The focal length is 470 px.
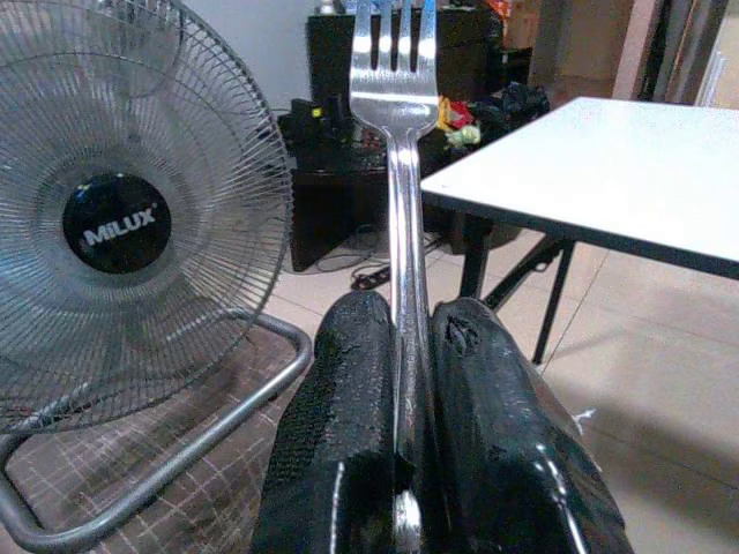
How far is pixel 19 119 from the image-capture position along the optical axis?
0.372 meters

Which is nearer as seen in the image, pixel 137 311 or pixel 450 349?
pixel 450 349

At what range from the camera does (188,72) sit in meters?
0.447

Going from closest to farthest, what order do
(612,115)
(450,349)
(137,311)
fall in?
(450,349) < (137,311) < (612,115)

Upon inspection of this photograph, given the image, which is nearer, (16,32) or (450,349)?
(450,349)

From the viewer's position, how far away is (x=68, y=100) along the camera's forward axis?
1.285 ft

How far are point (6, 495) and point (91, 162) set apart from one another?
0.392m

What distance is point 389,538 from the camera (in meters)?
0.061

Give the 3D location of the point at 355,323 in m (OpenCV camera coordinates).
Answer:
(-0.003, 0.008, 0.080)

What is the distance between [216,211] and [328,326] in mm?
463

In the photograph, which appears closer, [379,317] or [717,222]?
[379,317]

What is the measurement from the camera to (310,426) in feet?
0.202

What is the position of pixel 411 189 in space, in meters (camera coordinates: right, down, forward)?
(0.009, -0.022, 0.119)

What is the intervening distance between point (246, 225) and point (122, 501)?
32.5cm

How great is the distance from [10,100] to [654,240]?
1.829 feet

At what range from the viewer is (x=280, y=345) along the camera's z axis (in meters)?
0.699

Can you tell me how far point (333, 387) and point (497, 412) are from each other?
22 mm

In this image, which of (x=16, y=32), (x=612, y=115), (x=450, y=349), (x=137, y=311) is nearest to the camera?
(x=450, y=349)

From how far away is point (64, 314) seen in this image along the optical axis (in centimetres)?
42.7

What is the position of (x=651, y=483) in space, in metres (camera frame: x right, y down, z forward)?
(0.541, 0.404, 0.916)

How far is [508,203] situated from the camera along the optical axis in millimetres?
531

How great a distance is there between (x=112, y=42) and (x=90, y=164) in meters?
0.107

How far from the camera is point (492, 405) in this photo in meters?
0.061
